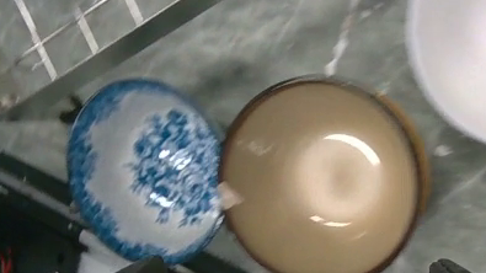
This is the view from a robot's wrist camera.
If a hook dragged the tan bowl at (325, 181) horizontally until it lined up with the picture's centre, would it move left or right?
left

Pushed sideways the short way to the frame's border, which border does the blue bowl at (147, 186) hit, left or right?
left

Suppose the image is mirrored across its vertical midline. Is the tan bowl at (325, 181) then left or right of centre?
left

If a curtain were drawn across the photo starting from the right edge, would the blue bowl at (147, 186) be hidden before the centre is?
no

